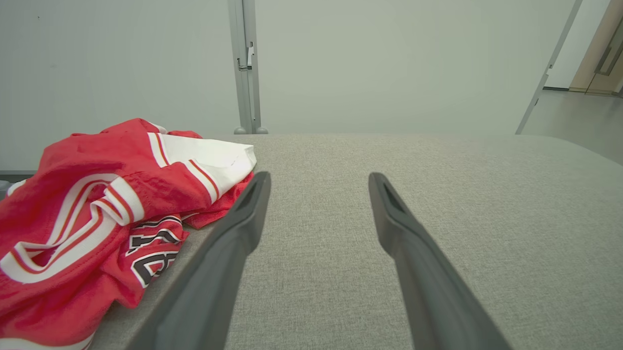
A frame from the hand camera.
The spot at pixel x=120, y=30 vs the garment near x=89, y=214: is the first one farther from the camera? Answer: Yes.
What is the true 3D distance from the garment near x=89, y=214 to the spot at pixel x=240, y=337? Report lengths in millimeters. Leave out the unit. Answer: 161
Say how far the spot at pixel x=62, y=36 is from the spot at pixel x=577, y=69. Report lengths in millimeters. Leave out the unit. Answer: 4209
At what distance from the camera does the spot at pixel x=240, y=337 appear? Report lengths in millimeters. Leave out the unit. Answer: 176
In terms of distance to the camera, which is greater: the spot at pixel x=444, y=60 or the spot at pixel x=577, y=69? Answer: spot at pixel x=577, y=69
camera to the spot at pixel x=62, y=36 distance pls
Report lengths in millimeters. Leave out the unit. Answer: 561
